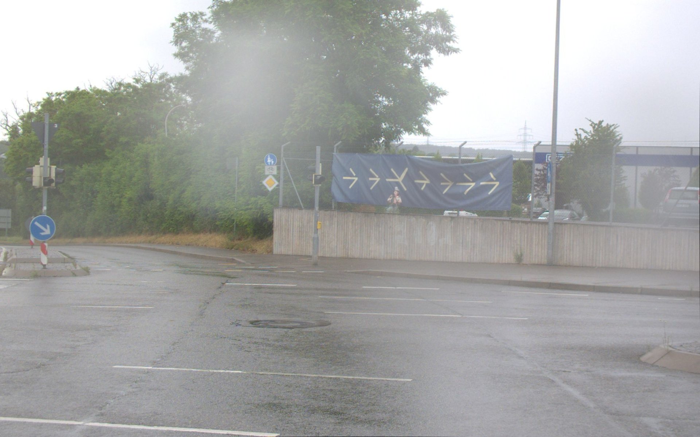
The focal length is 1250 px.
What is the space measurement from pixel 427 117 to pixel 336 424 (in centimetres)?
3389

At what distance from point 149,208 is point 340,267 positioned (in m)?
42.3

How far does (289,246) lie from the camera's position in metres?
40.1

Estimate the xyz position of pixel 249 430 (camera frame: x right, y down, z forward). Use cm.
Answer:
(-68, 150, 866)

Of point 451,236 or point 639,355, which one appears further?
point 451,236

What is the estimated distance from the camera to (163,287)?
2416 cm

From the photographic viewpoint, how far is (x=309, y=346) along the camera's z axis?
14.3m

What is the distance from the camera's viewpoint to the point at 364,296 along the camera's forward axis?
73.6 feet

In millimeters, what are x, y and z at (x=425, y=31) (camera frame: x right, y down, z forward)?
(2687, -6290, 43241)

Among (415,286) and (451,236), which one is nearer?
(415,286)

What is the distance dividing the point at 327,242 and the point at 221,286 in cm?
1036

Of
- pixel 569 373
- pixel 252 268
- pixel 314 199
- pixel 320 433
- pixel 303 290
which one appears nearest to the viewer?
pixel 320 433

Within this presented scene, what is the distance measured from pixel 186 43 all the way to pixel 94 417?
143 ft

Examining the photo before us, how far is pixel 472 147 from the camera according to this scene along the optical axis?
3488 cm

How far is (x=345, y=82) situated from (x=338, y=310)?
24.8 m

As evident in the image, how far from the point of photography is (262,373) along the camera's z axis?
39.4 ft

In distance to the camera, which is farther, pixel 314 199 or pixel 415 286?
pixel 314 199

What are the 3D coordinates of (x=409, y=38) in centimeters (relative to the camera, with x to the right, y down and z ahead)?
(203, -577, 4122)

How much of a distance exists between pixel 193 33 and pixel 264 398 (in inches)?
1671

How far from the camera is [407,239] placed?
3635 cm

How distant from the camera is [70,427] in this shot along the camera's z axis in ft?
28.7

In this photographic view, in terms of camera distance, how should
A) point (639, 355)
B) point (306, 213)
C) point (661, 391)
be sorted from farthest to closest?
point (306, 213) → point (639, 355) → point (661, 391)

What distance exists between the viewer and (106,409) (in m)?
9.63
